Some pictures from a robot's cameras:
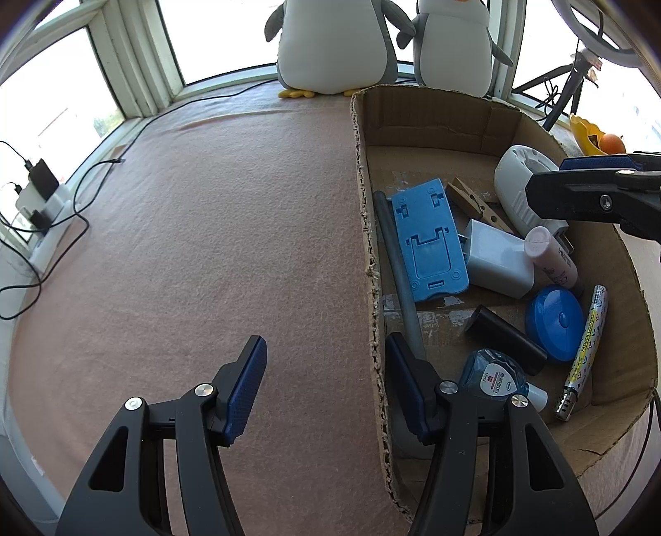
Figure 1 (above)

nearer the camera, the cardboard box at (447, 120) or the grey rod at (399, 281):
grey rod
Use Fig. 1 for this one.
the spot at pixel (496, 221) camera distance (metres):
0.15
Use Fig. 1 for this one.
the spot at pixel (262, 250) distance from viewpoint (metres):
0.17
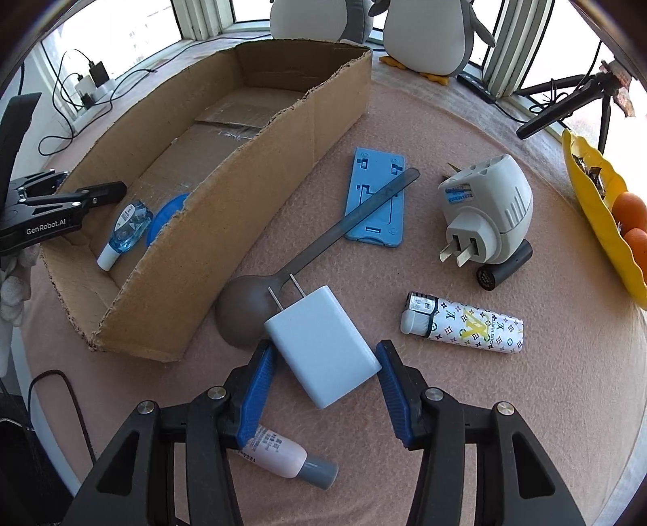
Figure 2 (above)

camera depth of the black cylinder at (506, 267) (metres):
0.12
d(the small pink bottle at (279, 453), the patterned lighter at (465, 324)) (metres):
0.11
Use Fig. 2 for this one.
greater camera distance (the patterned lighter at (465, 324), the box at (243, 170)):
patterned lighter
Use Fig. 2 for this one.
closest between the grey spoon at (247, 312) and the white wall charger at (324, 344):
white wall charger
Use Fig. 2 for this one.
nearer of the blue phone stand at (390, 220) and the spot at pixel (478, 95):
blue phone stand at (390, 220)
